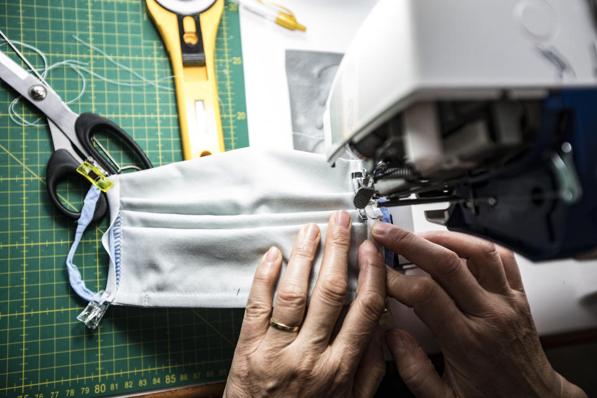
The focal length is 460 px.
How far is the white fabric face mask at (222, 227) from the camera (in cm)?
31.4
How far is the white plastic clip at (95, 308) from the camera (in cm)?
34.0
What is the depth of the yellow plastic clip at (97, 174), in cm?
33.5
